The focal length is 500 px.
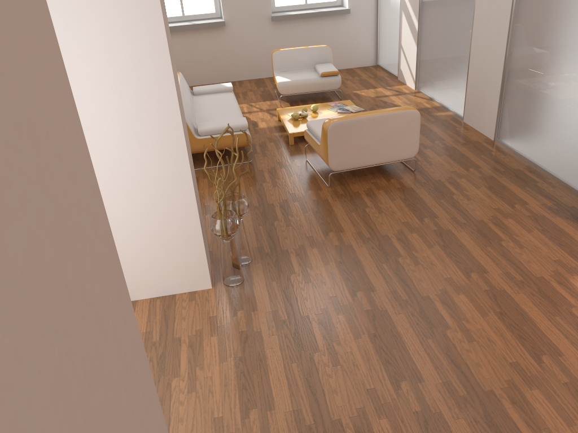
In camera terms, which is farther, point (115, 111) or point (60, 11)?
point (115, 111)

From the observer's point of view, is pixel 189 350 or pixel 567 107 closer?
pixel 189 350

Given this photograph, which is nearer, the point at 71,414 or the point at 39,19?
the point at 71,414

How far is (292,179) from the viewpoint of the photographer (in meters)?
4.98

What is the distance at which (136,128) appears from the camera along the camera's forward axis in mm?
2886

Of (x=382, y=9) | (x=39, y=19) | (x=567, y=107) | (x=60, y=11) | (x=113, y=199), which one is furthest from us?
(x=382, y=9)

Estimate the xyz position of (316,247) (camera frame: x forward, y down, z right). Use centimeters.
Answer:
(386, 24, 21)

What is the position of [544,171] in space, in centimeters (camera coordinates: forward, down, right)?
(471, -43, 240)

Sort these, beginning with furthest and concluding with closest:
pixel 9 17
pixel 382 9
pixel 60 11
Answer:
pixel 382 9 → pixel 60 11 → pixel 9 17

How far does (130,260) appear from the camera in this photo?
328 cm

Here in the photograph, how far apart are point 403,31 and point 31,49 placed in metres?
7.70

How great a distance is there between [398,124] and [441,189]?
2.32ft

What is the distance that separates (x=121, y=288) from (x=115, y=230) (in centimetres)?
243

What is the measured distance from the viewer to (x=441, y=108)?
660 cm

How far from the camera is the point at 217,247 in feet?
13.0

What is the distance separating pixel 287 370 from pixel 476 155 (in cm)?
342

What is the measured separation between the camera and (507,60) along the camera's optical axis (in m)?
5.04

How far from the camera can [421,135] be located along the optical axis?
580 cm

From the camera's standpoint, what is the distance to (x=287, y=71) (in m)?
7.51

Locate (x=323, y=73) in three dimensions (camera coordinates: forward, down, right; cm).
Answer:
(704, -202, 48)

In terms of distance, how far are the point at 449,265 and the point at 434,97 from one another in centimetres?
397

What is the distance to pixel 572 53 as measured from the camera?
4144 mm

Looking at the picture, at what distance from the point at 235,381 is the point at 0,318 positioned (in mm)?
2446
